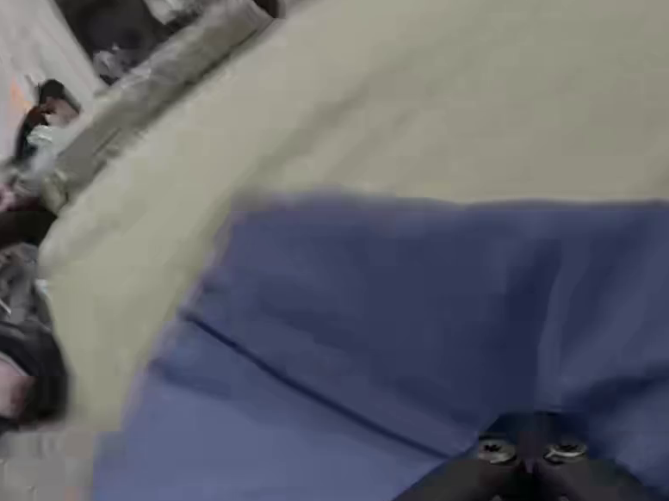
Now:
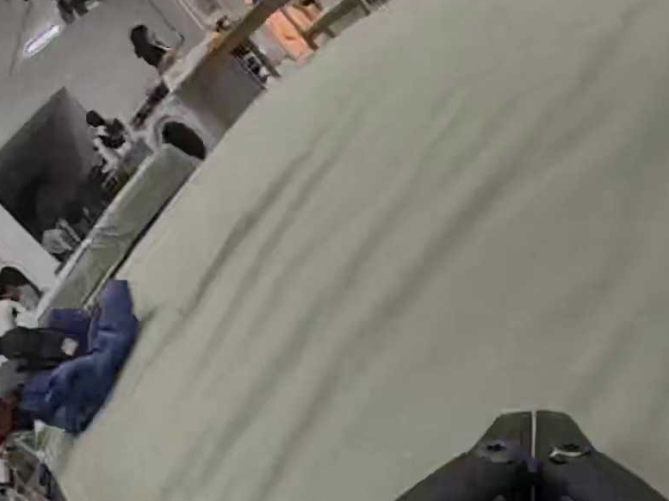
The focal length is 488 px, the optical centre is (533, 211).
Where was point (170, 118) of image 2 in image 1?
out of view
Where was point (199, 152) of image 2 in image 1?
[274, 11]
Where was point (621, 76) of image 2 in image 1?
out of view
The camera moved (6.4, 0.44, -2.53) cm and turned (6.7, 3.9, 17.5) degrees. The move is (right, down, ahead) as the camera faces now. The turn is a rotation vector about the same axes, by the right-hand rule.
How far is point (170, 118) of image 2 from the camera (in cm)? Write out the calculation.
In image 1: out of view, so can't triangulate
Estimated depth ≈ 229.6 cm
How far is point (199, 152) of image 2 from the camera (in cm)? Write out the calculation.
In image 1: (274, 11)
Lens distortion: too large to triangulate
Estimated depth ≈ 250.4 cm
